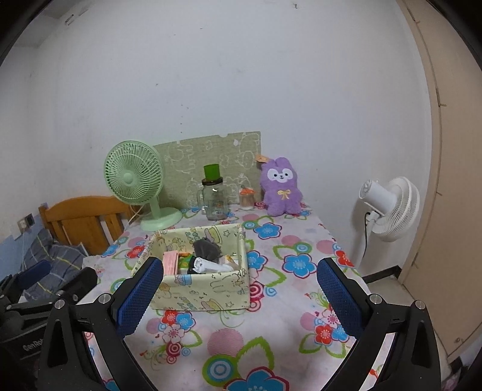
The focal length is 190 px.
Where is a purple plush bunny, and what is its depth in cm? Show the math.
Location: (281, 189)
Edges: (263, 190), (297, 184)
Span in the image = √((297 - 263)² + (190 - 184)²) = 35 px
True span ≈ 12.2 cm
Distance = focal length · true span / span in the image = 190 · 12.2 / 35 = 66.2 cm
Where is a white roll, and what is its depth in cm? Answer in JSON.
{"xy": [210, 265], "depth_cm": 26.5}
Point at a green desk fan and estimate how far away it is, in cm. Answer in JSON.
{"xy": [135, 183], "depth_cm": 49.6}
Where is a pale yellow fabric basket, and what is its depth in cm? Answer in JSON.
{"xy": [205, 290], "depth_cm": 26.4}
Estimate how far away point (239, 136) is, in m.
0.67
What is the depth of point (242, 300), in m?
0.28
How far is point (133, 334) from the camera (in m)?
0.23
